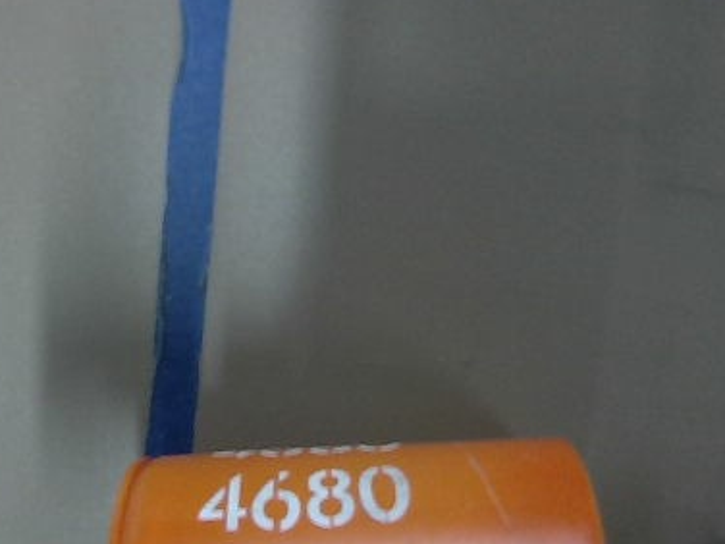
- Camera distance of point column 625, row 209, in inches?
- 7.0 inches
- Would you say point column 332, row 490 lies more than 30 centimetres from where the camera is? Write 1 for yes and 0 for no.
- 0
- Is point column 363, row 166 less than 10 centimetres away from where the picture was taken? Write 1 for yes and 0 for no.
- 0
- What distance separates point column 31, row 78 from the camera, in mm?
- 173 millimetres
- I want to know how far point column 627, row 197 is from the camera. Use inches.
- 7.0 inches
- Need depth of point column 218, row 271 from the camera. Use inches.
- 7.1 inches
